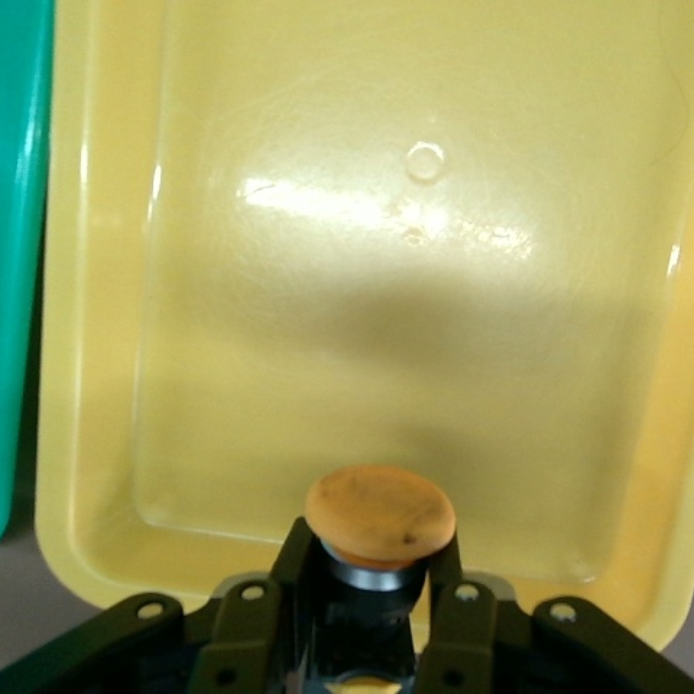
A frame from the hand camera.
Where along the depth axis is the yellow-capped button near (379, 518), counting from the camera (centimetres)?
13.7cm.
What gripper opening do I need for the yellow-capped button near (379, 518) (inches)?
1.5in.
